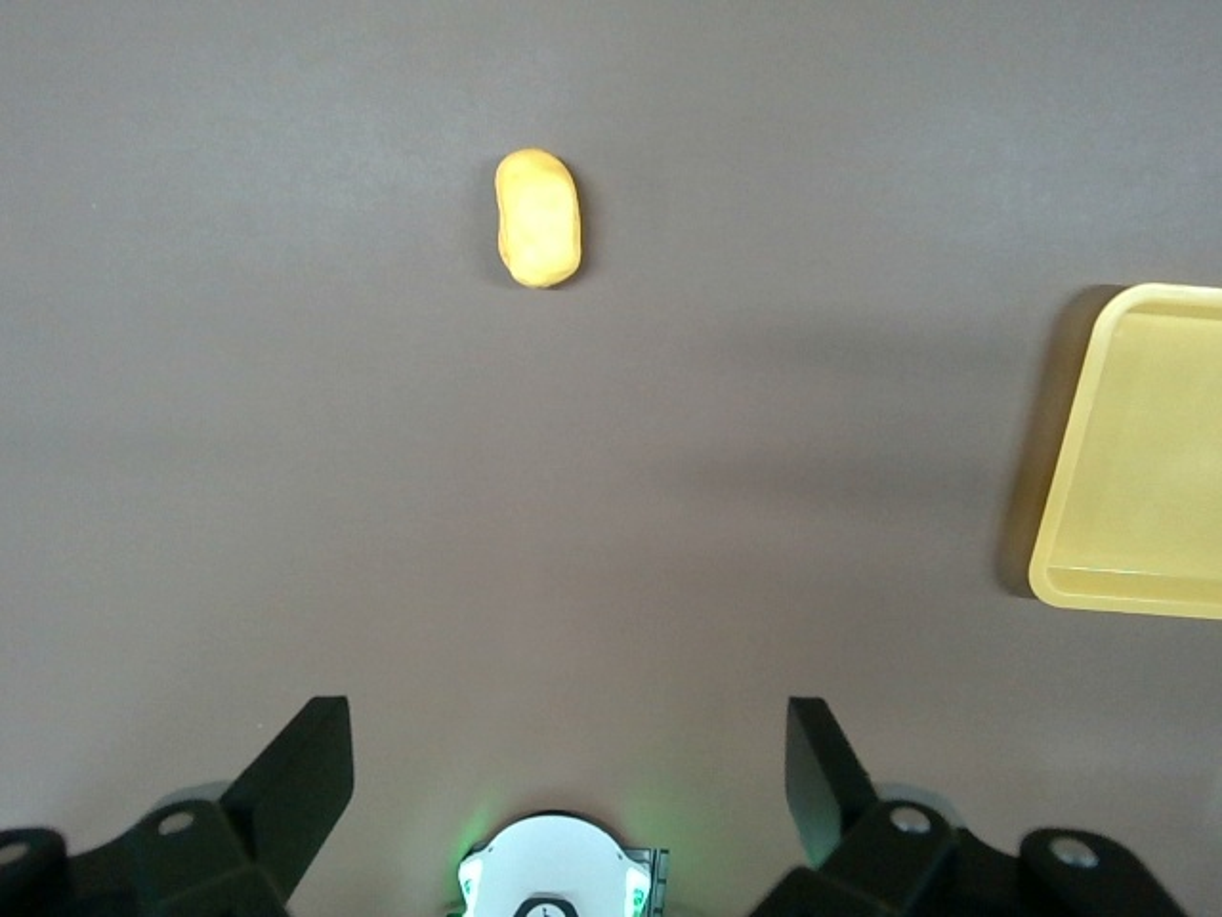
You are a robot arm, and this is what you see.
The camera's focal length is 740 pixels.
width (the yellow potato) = 5.3 cm
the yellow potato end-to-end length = 9.2 cm
